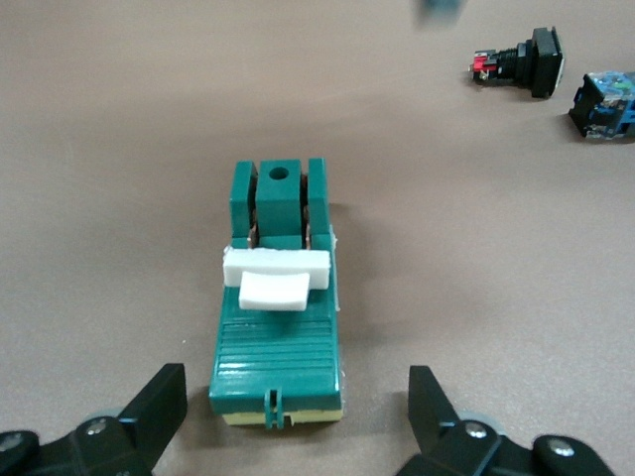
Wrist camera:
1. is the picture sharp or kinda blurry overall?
fairly sharp, slightly soft
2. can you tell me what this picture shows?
two black gripper fingers are near a teal plastic part with a white piece on top, lying on a plain greyish-beige surface with a few other small parts at the upper right.
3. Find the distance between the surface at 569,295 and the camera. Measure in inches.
7.0 inches
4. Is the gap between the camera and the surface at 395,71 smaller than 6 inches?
no
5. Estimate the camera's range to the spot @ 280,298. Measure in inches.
5.3 inches
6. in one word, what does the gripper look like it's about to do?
grasping
